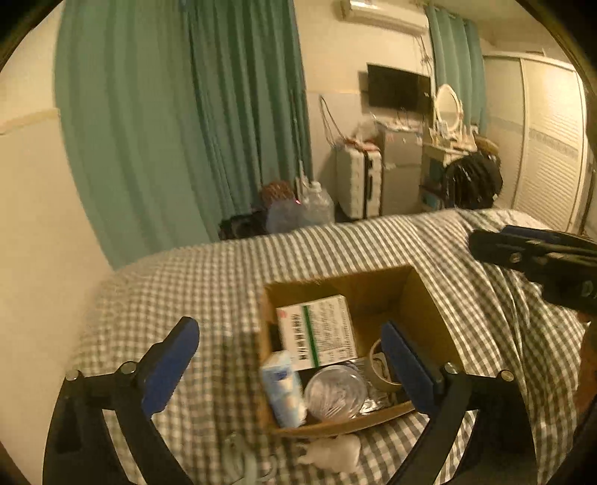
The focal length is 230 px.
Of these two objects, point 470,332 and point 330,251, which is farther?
point 330,251

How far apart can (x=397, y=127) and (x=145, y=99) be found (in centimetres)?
186.3

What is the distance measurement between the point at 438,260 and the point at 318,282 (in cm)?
31.7

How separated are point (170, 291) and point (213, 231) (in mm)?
1434

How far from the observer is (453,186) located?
108.3cm

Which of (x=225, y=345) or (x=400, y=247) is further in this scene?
(x=400, y=247)

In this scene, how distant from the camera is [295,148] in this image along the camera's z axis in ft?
6.589

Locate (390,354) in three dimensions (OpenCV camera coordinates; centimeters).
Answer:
(4.9, 4.8, 9.6)

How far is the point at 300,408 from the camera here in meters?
0.186

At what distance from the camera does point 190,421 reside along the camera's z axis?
0.239 m

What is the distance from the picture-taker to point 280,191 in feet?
6.815

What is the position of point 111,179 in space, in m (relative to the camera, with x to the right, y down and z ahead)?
(-0.633, -0.268, 0.599)

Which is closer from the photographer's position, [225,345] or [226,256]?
[225,345]

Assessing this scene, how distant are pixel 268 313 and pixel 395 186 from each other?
1.870 meters

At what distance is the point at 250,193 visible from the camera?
7.163ft

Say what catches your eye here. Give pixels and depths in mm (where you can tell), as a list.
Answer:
- water bottle [318,206]
- tape roll [377,369]: 276 mm
- white-and-green medicine box [317,332]: 249 mm
- open cardboard box [377,295]: 332 mm
- crumpled white tissue [336,453]

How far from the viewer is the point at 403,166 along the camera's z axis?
1.669m

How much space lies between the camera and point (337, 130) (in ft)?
6.051
